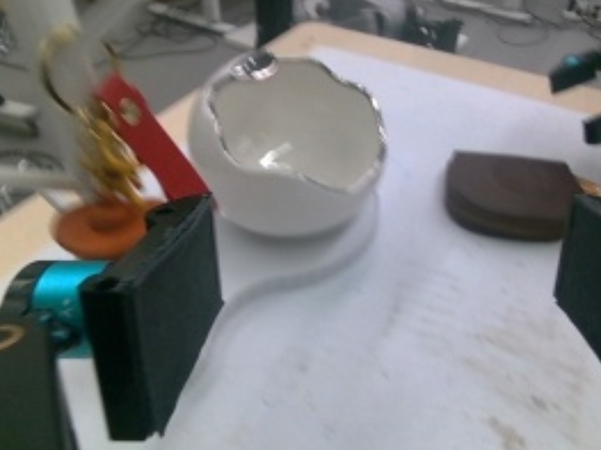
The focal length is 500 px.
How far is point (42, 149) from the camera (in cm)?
144.9
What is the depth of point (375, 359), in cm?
29.8
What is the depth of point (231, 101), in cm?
32.6
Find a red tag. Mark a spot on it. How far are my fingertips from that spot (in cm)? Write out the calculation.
Where the fingertips would meet: at (387, 252), depth ~ 11.4 cm
Red tag: at (138, 126), depth ~ 19.1 cm
Ahead = object depth - fingertip depth = 19.1 - 11.4 = 7.7 cm
Right of the fingertips ~ -8.9 cm
Down from the fingertips ~ -4.3 cm
Total distance = sqrt(ahead**2 + right**2 + down**2) = sqrt(7.7**2 + (-8.9)**2 + (-4.3)**2) = 12.5 cm
